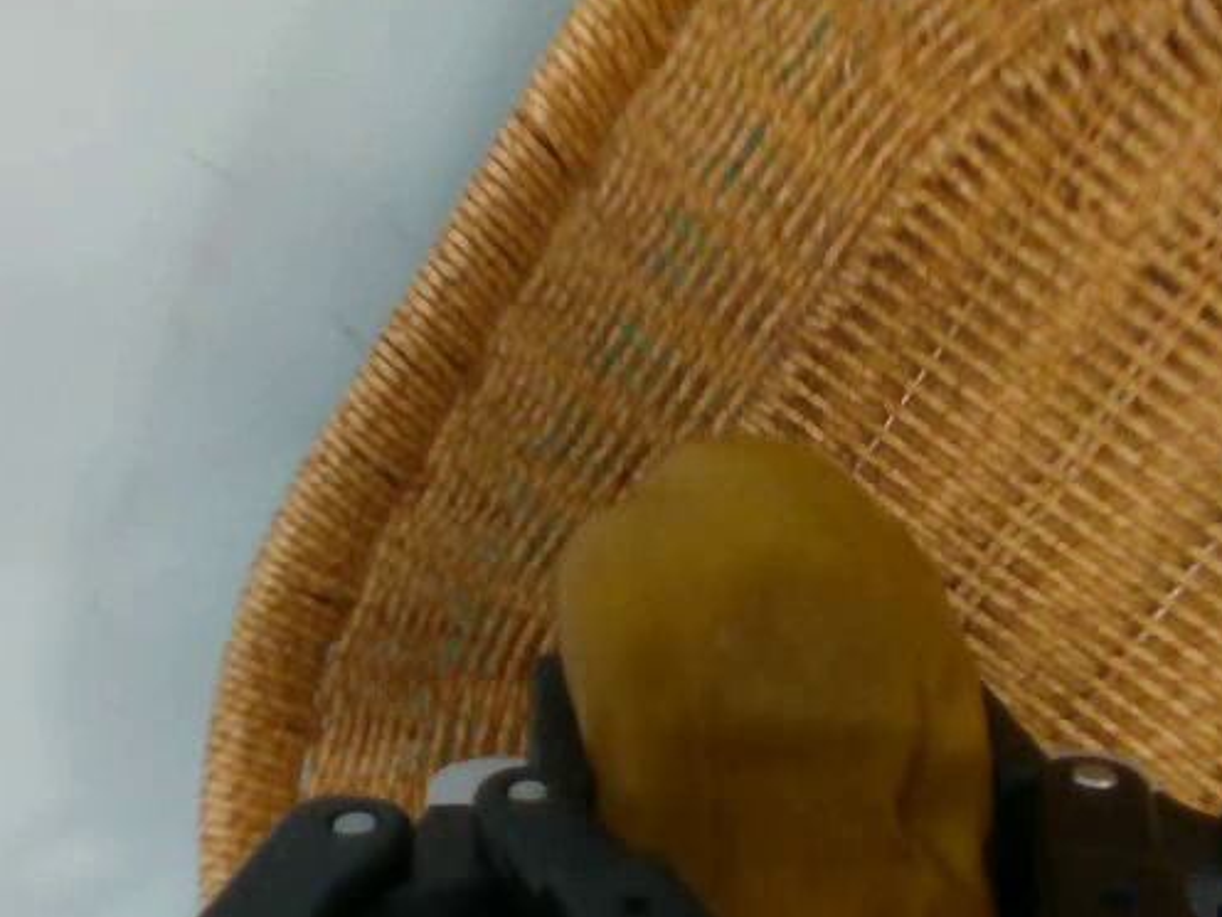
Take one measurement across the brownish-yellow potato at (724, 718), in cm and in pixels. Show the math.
Physical span ≈ 4.4 cm
Endpoints: (585, 742), (979, 676)
Span in the image = √((979 − 585)² + (742 − 676)²) = 399 px
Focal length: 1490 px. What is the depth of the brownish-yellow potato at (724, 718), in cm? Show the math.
Distance = focal length × physical span / span in the image = 1490 × 4.4 / 399 = 16.4 cm
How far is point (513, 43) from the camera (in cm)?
34.1
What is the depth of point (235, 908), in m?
0.13
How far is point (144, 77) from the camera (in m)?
0.38
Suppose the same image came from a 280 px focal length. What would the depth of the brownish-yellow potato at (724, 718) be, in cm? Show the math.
Distance = focal length × physical span / span in the image = 280 × 4.4 / 399 = 3.1 cm
